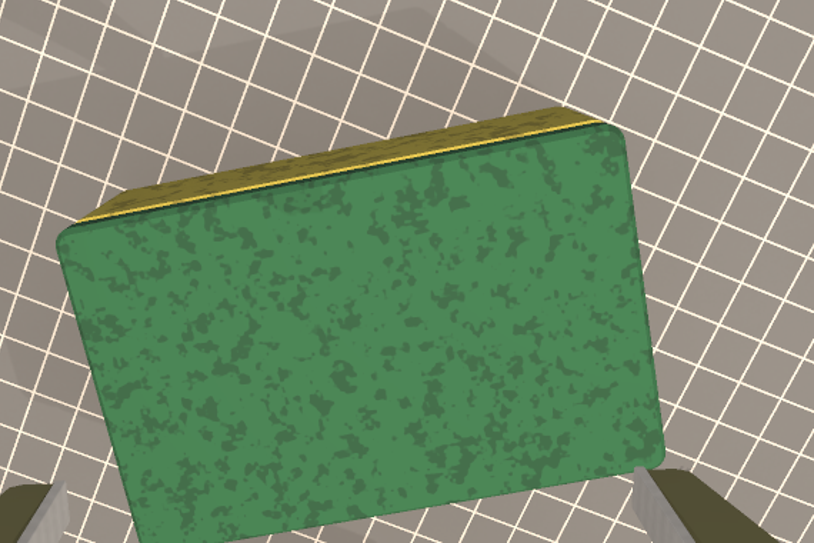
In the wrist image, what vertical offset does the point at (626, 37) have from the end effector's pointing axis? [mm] 51 millimeters up
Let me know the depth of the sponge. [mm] 140 millimeters
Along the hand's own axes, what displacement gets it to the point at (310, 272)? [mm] 7 millimeters to the left, 12 millimeters up, 48 millimeters forward
